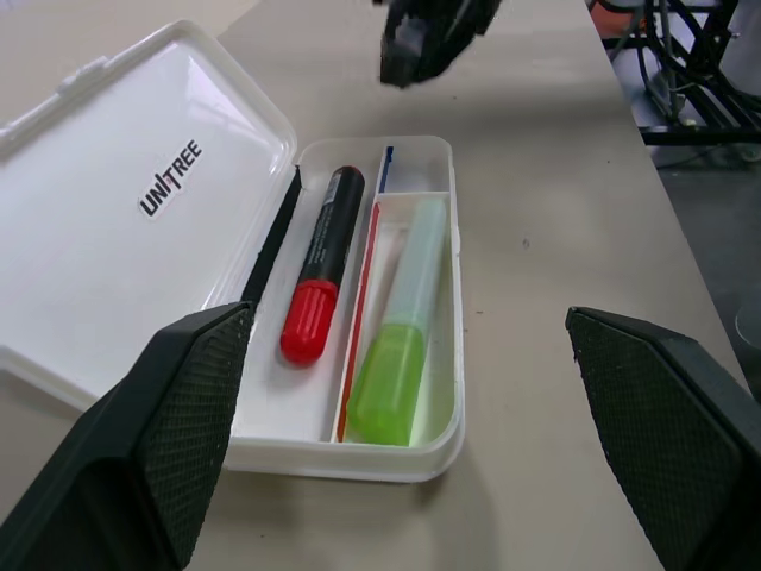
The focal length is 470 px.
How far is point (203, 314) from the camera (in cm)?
8.9
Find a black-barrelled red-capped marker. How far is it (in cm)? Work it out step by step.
Pixel: (324, 264)
Edges: (305, 260), (343, 272)
Apparent span = √((343 − 305)² + (272 − 260)²) = 40 px
Actual span ≈ 1.7 cm
Distance from the camera = focal length × actual span / apparent span = 470 × 1.7 / 40 = 20.0 cm
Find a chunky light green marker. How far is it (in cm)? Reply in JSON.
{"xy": [397, 358], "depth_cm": 16.0}
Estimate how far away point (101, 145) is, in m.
0.17
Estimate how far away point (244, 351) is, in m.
0.10
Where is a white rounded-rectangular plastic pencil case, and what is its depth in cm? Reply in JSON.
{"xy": [144, 179], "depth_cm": 18.0}
